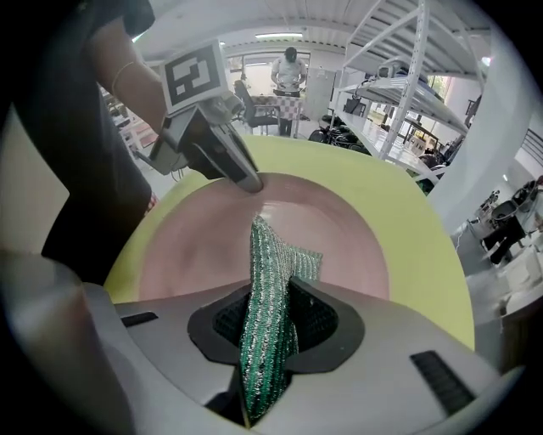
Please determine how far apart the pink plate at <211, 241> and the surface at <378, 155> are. 83.5 centimetres.
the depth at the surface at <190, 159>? 13.7 centimetres.
